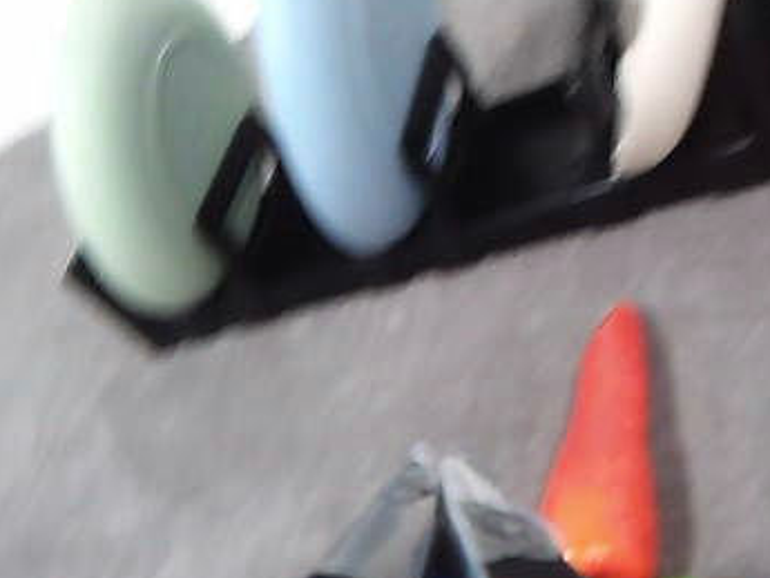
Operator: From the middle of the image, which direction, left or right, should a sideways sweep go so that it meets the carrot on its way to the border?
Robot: Right
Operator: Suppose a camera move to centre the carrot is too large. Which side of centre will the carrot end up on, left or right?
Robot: Left
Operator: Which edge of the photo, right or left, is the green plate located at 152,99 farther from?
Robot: Right
